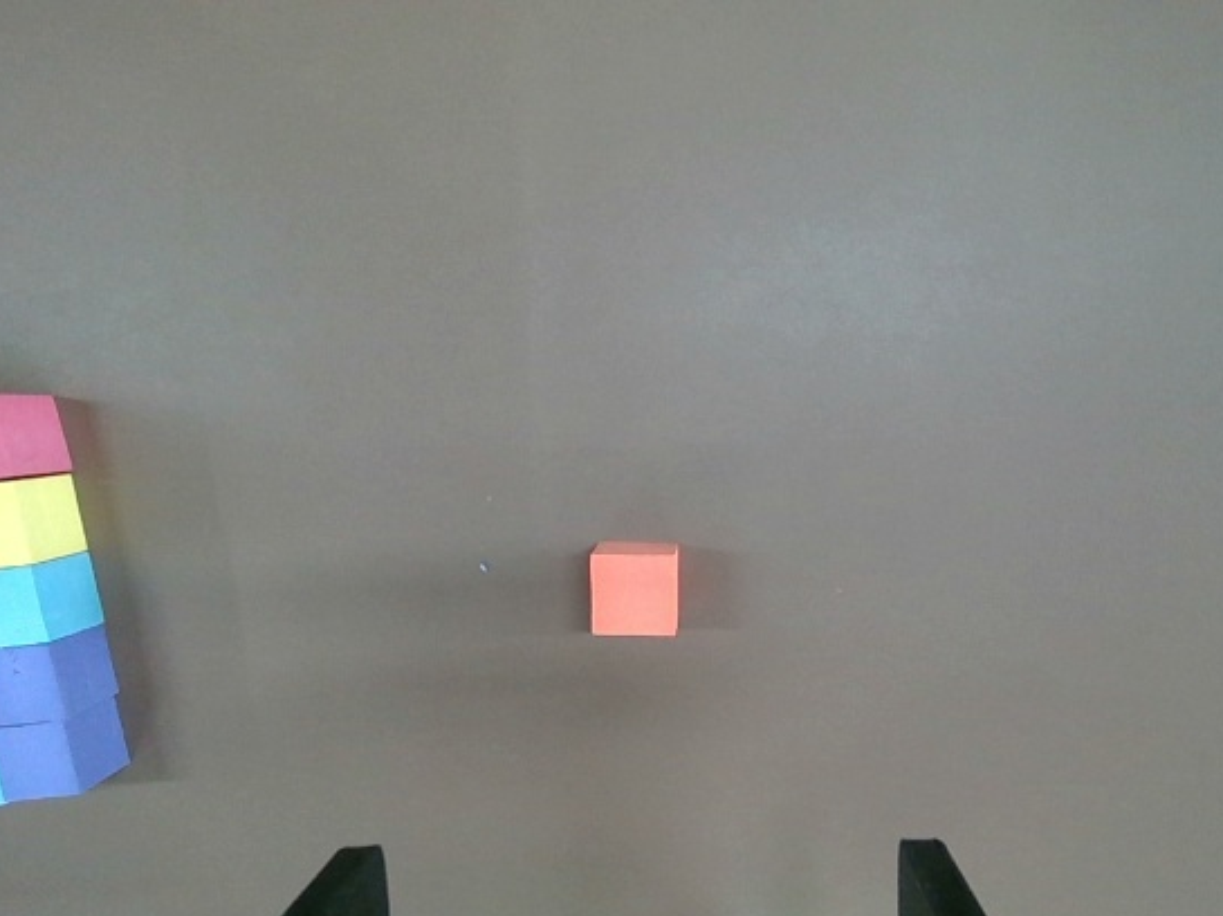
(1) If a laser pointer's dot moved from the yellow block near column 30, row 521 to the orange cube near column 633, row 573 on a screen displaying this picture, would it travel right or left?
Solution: right
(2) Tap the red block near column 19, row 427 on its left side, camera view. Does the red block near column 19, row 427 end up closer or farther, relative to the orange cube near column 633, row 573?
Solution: closer
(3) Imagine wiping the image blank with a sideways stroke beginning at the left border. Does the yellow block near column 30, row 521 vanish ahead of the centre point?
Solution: yes
